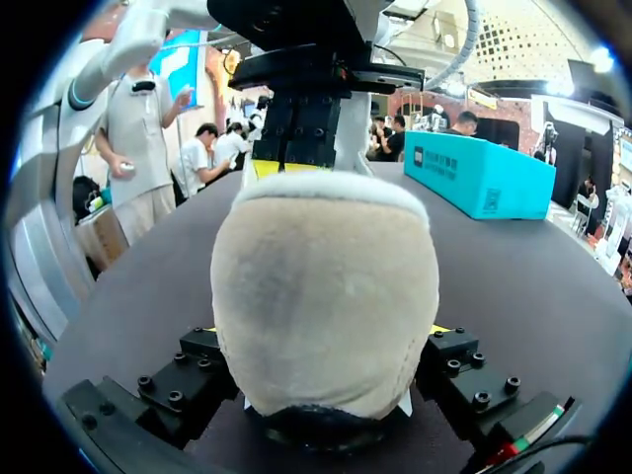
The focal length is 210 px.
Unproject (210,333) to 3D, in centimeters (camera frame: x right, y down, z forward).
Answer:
(-5.3, 4.0, 7.5)

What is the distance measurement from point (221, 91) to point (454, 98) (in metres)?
5.727

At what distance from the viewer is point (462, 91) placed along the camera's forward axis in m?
3.640

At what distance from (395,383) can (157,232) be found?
0.452 meters

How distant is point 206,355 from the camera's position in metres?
0.064

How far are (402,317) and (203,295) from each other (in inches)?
7.54

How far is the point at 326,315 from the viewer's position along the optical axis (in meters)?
0.047

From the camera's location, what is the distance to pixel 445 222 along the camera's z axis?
294 mm

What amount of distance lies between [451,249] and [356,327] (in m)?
0.233

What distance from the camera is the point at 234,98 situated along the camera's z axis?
11.450 ft

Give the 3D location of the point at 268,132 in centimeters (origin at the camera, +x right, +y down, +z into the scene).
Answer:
(-3.7, -6.5, 10.7)

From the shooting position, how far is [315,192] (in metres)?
0.052

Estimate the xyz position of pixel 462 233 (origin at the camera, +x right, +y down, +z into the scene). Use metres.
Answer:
(0.196, -0.014, 0.263)

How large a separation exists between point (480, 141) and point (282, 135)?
1.074ft

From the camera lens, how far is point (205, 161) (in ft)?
4.721

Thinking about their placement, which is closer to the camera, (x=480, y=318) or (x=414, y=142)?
(x=480, y=318)

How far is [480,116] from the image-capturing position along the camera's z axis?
3809 millimetres

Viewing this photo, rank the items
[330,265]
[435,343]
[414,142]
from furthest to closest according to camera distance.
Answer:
[414,142]
[435,343]
[330,265]

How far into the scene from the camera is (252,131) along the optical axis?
261.9 centimetres

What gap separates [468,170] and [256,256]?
0.388 metres

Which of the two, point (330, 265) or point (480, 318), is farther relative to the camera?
point (480, 318)

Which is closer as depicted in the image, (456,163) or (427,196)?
(456,163)

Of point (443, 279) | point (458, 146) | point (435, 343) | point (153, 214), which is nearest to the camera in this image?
point (435, 343)
